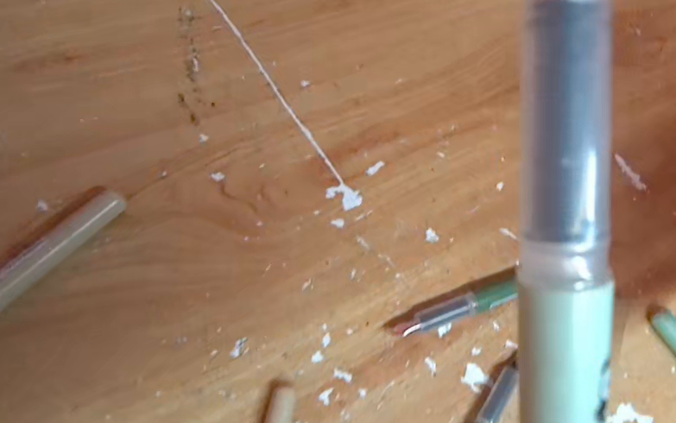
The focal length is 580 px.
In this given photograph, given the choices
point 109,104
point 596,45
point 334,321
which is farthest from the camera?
point 109,104

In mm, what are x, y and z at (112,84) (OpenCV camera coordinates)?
(-92, -51, 317)

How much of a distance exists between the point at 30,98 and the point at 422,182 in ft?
0.55

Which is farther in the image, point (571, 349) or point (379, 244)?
point (379, 244)

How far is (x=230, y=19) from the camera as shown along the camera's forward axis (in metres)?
0.34

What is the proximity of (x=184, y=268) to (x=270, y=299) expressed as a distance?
0.121 feet

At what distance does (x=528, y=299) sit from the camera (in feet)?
0.20

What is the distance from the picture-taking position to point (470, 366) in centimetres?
28.8

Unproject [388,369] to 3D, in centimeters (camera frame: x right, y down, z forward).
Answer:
(2.5, 7.1, 28.5)

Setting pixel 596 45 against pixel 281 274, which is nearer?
pixel 596 45

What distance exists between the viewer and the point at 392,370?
284mm

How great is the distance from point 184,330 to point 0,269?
0.06 m

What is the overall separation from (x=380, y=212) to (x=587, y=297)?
255 millimetres

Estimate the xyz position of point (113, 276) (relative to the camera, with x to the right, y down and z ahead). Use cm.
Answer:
(-8.6, 2.7, 28.9)

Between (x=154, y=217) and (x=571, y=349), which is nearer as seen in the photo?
(x=571, y=349)

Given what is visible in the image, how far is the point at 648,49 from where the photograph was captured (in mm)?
370

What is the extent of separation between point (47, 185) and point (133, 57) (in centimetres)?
6.6

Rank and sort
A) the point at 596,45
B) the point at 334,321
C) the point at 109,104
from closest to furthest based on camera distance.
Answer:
the point at 596,45
the point at 334,321
the point at 109,104

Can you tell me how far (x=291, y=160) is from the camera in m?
0.31

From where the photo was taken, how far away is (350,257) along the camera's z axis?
30.1 centimetres

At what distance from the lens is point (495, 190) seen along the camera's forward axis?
0.32m

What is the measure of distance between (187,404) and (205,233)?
7.0 centimetres

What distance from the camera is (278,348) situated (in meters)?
0.28
